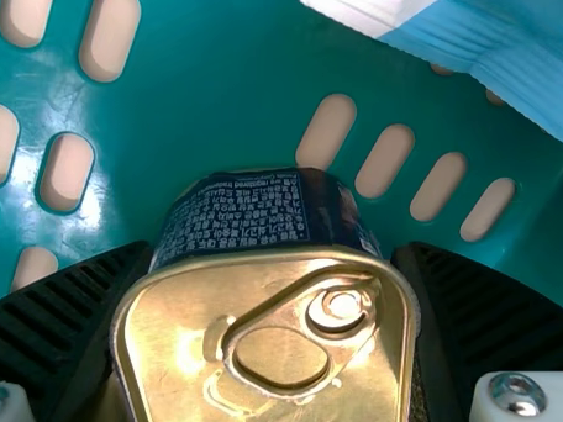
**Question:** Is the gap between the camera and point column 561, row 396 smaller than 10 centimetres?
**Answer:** Yes

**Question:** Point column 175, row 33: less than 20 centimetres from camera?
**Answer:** Yes

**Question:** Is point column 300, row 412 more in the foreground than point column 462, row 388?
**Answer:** No

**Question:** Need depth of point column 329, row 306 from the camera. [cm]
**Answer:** 9.0 centimetres

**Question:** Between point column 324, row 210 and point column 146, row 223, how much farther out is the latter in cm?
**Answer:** 3.3 centimetres

